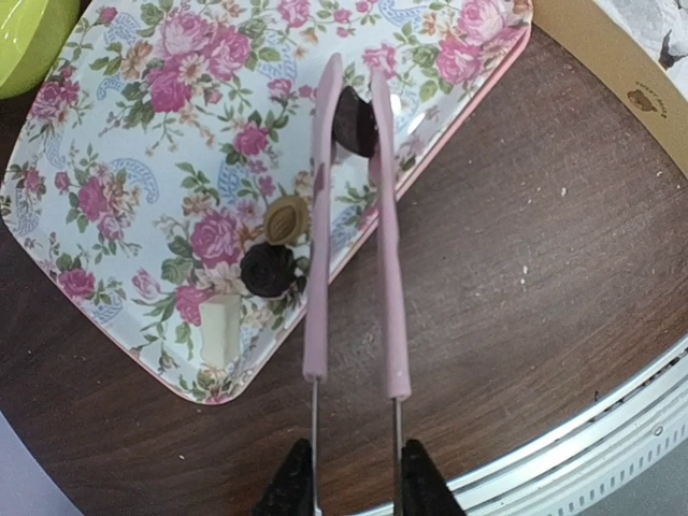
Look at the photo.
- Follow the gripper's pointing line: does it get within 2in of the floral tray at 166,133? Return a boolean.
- False
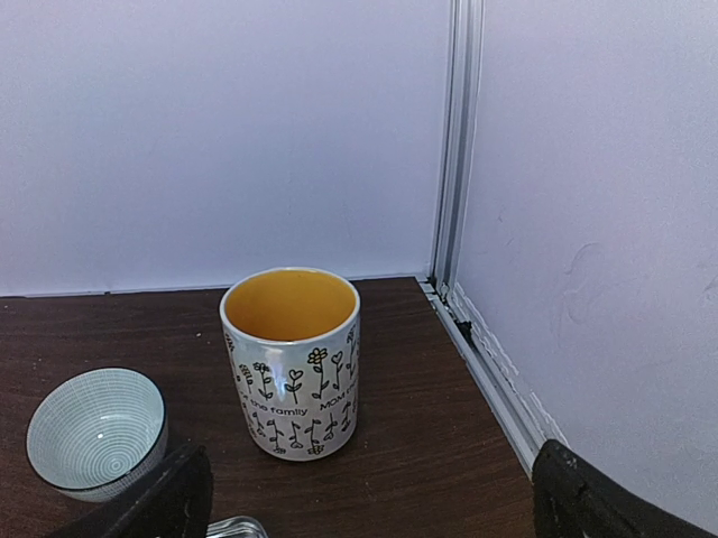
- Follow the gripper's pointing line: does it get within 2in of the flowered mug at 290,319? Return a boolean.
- False
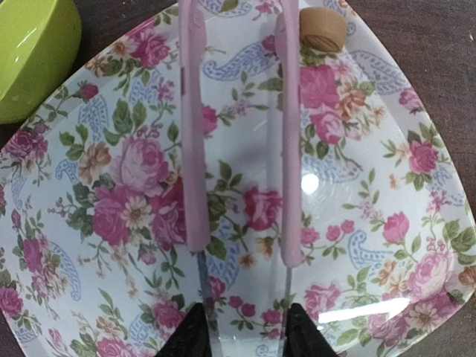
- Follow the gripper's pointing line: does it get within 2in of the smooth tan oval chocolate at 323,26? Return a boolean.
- False
